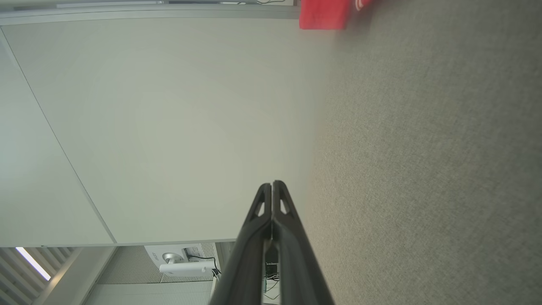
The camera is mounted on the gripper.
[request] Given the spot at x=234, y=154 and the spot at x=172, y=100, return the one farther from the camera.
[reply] I'd go with the spot at x=234, y=154.
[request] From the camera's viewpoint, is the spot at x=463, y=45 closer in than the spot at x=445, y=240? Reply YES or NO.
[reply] YES.
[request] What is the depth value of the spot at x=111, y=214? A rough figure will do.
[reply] 38 in or so.
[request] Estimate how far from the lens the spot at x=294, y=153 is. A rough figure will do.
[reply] The depth is 34 in.
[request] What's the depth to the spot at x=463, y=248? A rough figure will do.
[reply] Roughly 5 in.
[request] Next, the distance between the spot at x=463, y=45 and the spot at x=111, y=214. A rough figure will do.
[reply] It's about 49 in.
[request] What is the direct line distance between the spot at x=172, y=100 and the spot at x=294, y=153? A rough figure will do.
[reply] Roughly 19 in.
